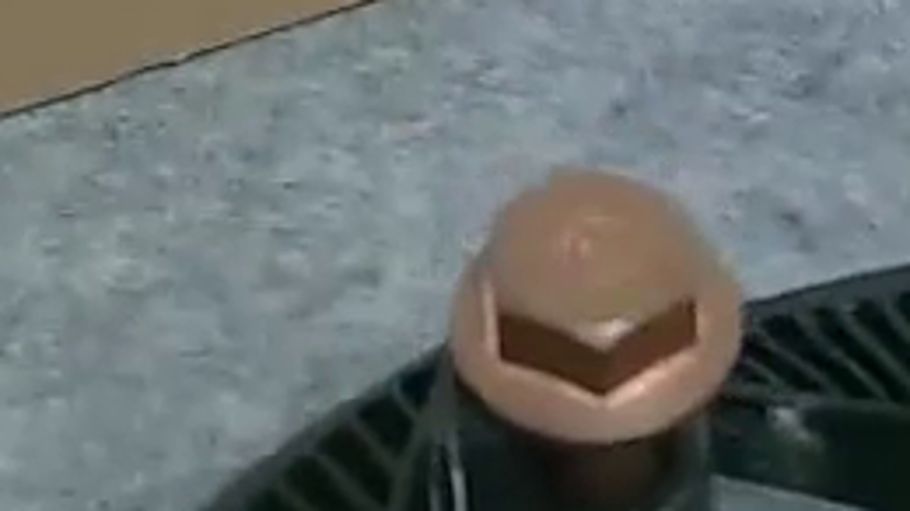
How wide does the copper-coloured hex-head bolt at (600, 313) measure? 1.9 centimetres.
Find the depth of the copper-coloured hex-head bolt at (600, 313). 10.6 centimetres.
